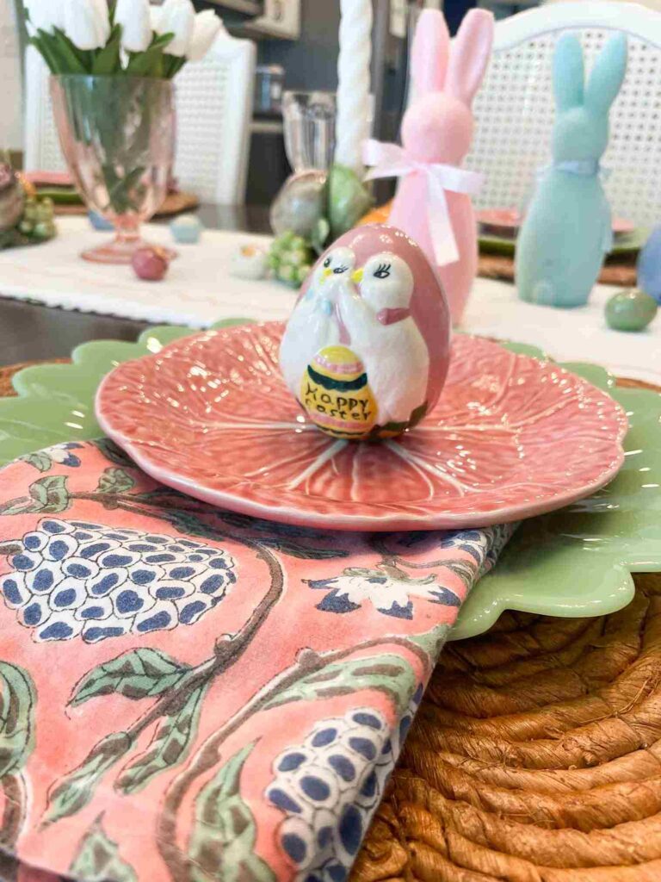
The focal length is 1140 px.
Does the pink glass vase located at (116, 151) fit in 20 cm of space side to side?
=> Yes.
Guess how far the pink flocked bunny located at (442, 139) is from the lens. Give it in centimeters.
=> 90.8 cm from the camera.
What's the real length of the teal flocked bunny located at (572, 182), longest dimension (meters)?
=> Best guess, 0.244 m.
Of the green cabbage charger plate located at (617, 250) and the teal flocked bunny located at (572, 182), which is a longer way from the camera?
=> The green cabbage charger plate is more distant.
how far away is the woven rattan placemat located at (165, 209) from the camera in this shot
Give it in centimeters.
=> Approximately 154.5 cm.
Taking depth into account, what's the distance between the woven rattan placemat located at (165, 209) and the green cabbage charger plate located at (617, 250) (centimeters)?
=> I get 62.4 cm.
